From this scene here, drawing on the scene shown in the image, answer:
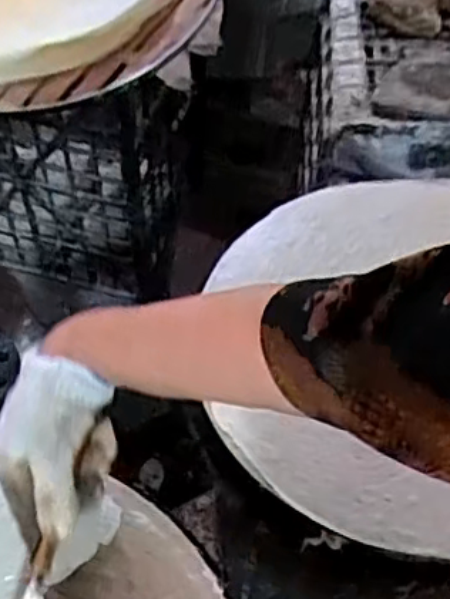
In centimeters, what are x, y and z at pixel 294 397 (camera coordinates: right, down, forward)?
(4.0, 5.8, 46.3)

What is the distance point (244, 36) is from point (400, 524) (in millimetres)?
834

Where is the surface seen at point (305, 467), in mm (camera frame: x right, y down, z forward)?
(63, 131, 613)

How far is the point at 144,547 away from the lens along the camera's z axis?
55.5cm

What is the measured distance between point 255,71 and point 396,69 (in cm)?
36.9

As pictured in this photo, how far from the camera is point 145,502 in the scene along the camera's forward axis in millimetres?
581

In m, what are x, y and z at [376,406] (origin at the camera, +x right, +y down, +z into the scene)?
(0.080, 0.057, 0.426)

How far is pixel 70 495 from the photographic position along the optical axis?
1.642 feet

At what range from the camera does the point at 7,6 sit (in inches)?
36.96

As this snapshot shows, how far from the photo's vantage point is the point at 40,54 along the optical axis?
880 millimetres

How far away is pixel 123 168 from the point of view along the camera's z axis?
3.390 feet

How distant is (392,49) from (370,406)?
61.9 centimetres

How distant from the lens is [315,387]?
1.445ft

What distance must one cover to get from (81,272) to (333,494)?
71.7 cm

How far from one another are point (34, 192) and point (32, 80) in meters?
0.266

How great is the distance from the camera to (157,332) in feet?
1.624

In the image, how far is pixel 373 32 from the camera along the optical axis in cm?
96.8

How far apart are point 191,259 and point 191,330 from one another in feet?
3.340
